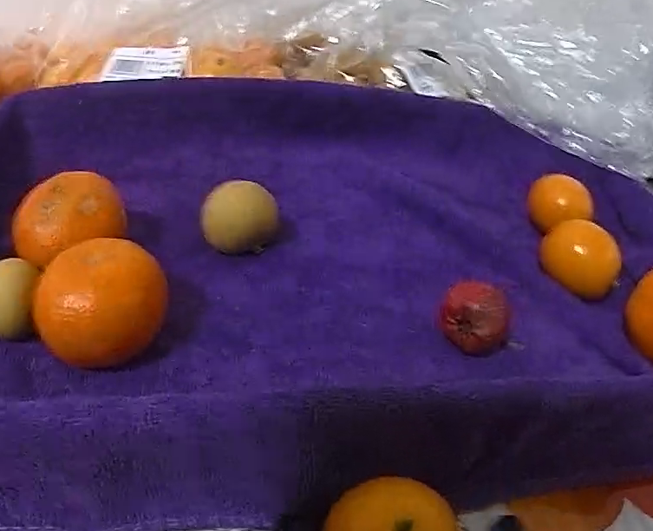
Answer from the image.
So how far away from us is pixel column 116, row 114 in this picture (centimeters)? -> 24.9 centimeters.
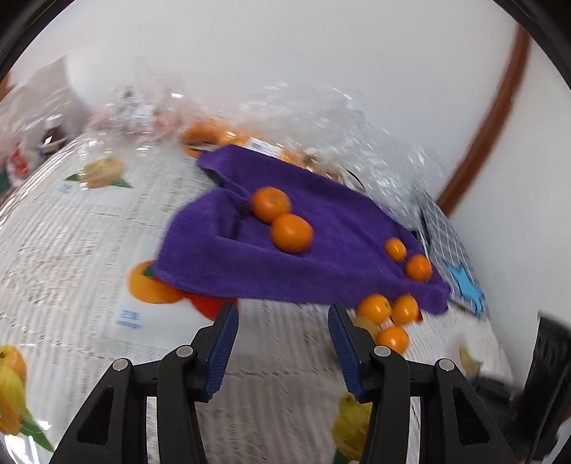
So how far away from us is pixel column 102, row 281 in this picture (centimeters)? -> 11.4 centimeters.
